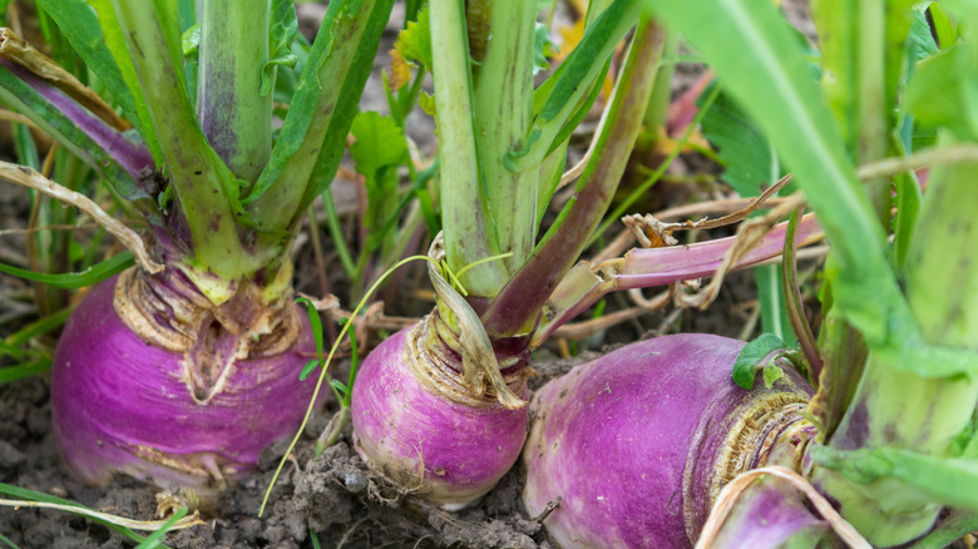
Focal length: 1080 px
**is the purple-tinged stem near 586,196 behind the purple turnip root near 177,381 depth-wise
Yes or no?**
No.

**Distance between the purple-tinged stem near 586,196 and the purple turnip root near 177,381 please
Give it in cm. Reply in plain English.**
Between the purple-tinged stem near 586,196 and the purple turnip root near 177,381, the distance is 16.0 centimeters.

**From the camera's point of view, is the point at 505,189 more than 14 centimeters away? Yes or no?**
Yes.

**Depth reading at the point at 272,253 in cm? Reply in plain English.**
Measured from the camera, the point at 272,253 is 38.4 centimeters away.

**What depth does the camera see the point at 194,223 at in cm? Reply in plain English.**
The camera's distance to the point at 194,223 comes out to 36.3 centimeters.

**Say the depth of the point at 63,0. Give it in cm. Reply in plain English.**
The point at 63,0 lies at roughly 34.5 centimeters from the camera.

